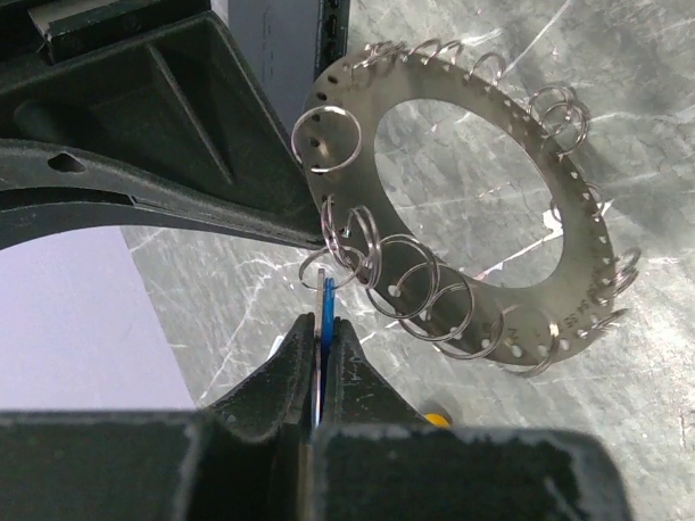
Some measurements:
Depth estimate for the point at (664, 32), please. Use m. -> 0.188 m
Could you estimate how far the point at (198, 399) is from the camera? Use m. -> 0.654 m
Compared to the point at (564, 39), how much farther from the lens is the point at (389, 322)? Use m. -> 0.126 m
please estimate depth for the point at (217, 98)
Use m. -> 0.160 m
